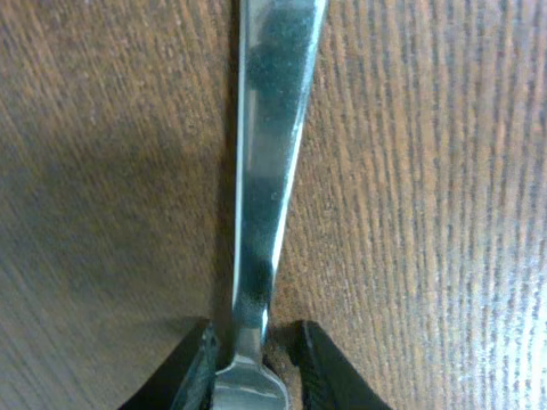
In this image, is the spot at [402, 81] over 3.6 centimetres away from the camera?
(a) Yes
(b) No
a
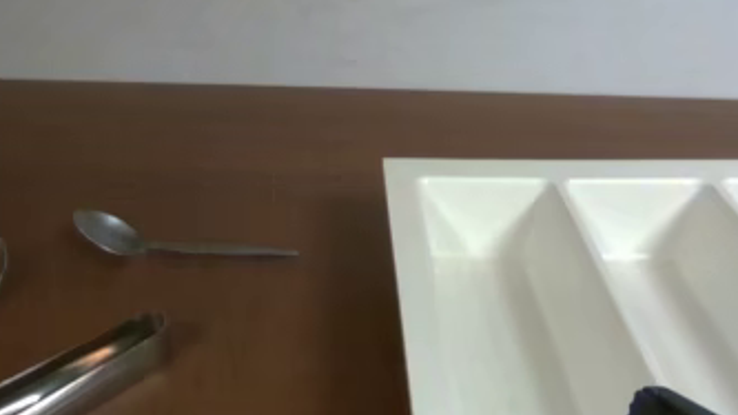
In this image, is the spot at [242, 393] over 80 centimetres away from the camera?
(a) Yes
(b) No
b
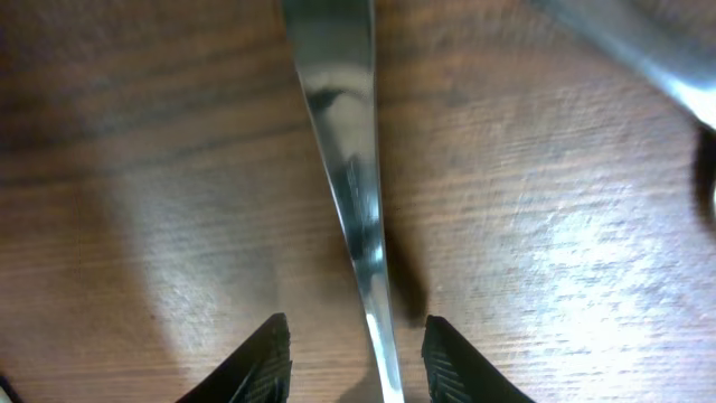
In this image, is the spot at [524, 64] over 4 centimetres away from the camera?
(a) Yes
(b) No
a
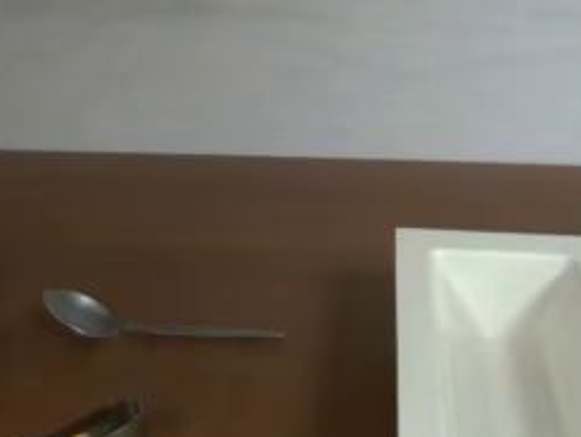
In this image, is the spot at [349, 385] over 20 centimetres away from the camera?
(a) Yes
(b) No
a
